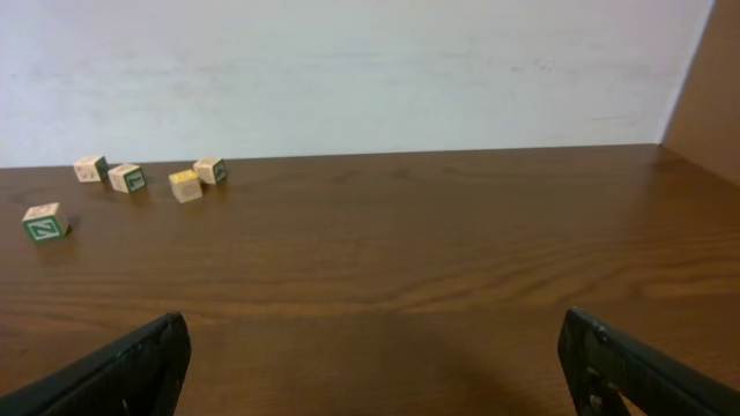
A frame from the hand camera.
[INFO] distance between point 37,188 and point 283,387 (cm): 50.4
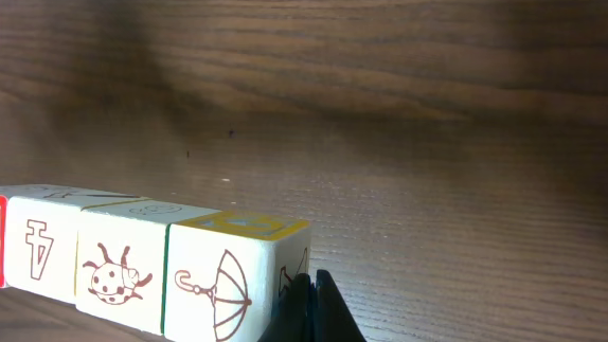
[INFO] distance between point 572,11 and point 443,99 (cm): 8.9
